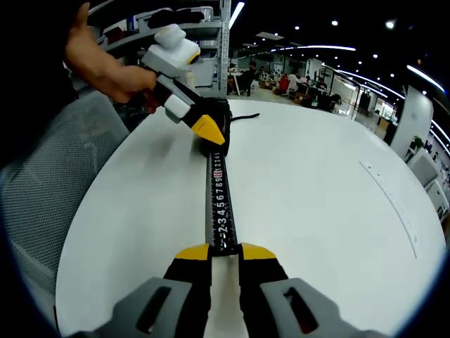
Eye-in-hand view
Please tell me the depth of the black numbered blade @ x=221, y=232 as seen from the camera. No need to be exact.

13 centimeters

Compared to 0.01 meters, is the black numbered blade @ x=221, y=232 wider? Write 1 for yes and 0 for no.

1

